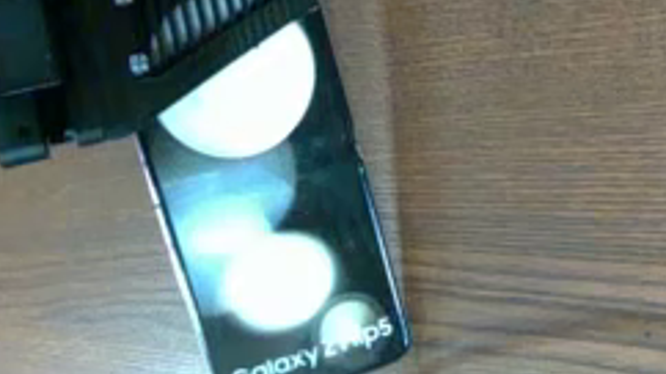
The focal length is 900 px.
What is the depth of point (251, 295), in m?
0.305
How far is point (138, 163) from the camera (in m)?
0.400
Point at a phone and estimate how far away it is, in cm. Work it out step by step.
Location: (254, 171)
Endpoints: (168, 245), (369, 189)
Span in pixels = √((369 - 168)² + (245 - 189)²) = 209 px
True span ≈ 7.0 cm
Depth = focal length × true span / span in pixels = 900 × 7.0 / 209 = 30.1 cm
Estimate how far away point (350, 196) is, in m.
0.305
